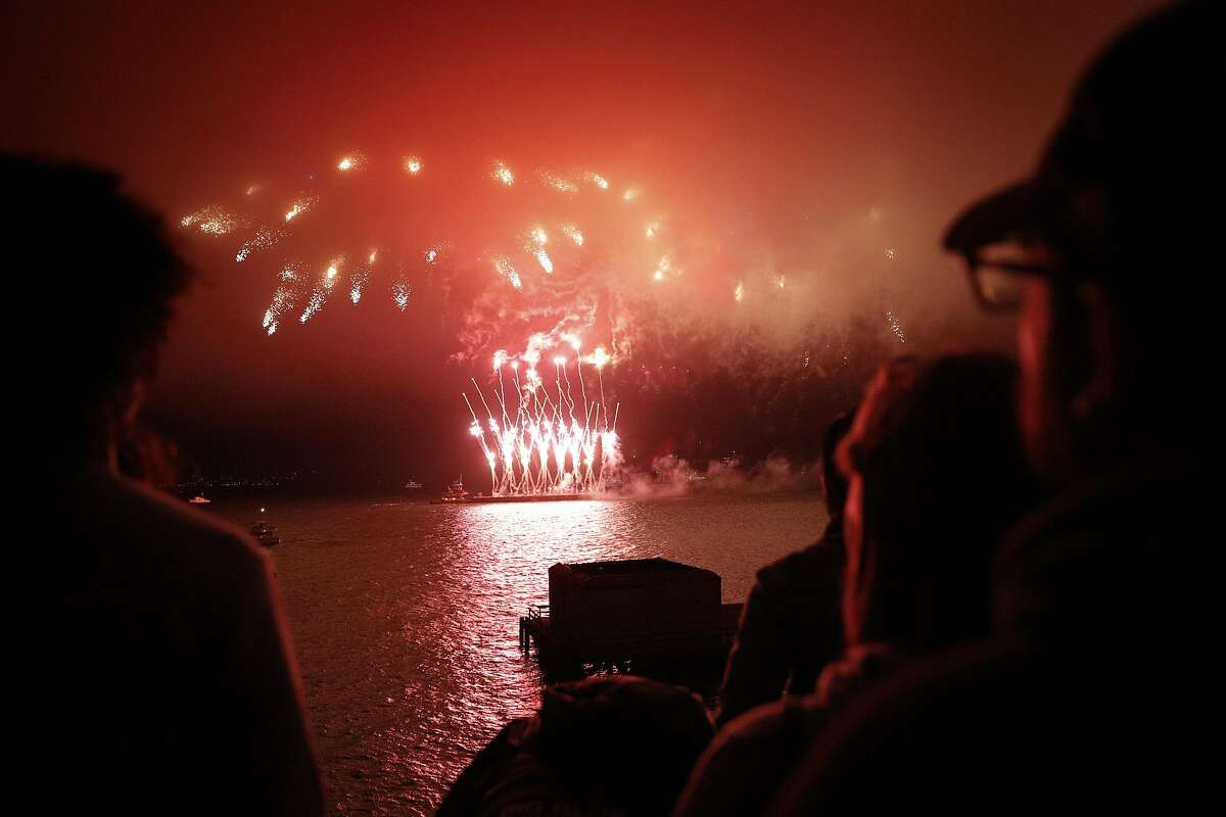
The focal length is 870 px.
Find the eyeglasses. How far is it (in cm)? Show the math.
Location: (1004, 275)
Endpoints: (971, 286), (1054, 263)
Span in the image = √((1054 − 971)² + (286 − 263)²) = 86 px
True span ≈ 5.0 cm
Distance from the camera = focal length × true span / span in the image = 870 × 5.0 / 86 = 50.6 cm
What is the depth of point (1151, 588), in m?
0.322
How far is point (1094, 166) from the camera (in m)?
0.391
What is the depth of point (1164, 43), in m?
0.374
